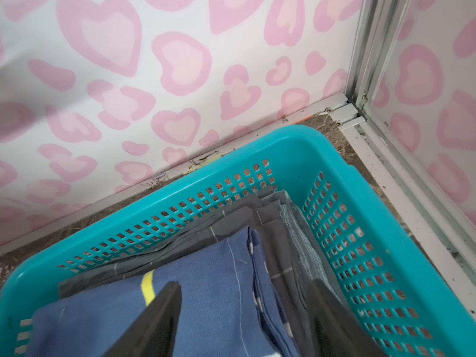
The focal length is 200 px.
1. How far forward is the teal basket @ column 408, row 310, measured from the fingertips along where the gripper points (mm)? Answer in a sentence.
The along-axis distance from the fingertips to the teal basket @ column 408, row 310 works out to 24 millimetres.
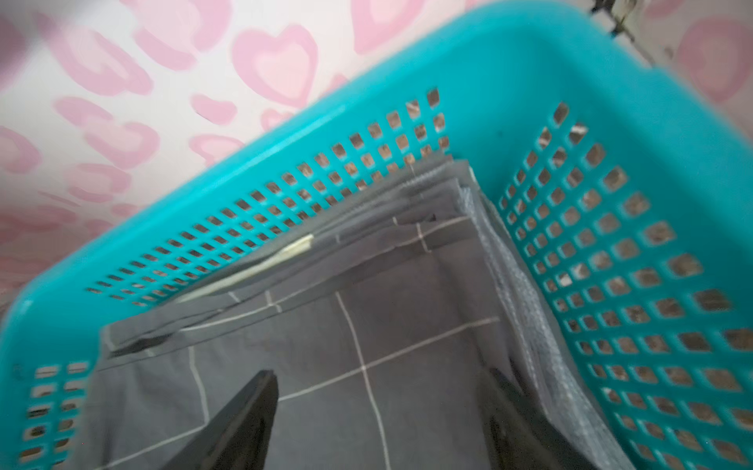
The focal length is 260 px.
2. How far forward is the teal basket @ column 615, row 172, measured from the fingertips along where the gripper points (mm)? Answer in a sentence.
The along-axis distance from the fingertips to the teal basket @ column 615, row 172 works out to 30 millimetres.
